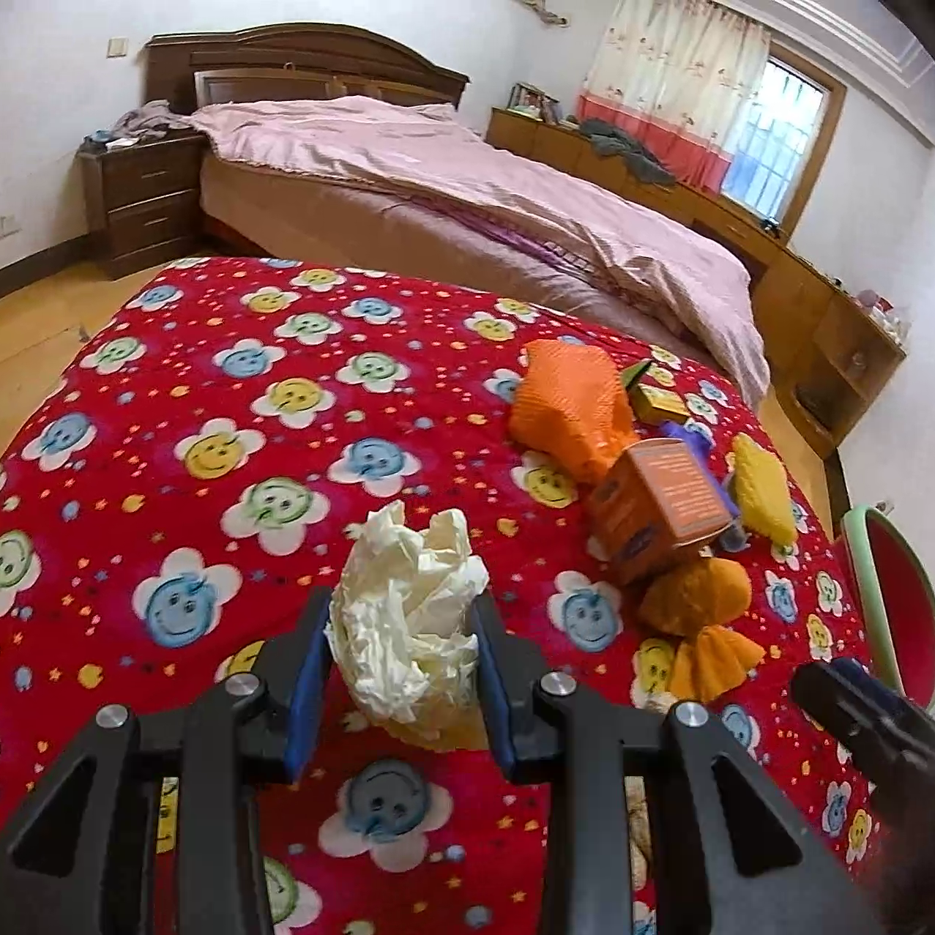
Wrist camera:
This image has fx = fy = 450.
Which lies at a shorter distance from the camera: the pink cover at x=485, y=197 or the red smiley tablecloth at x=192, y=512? the red smiley tablecloth
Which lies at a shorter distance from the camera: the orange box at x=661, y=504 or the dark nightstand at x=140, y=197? the orange box
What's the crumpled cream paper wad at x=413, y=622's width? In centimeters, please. 3.2 centimeters
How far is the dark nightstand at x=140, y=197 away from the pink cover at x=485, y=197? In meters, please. 1.203 meters
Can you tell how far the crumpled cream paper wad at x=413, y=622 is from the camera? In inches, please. 3.9 inches
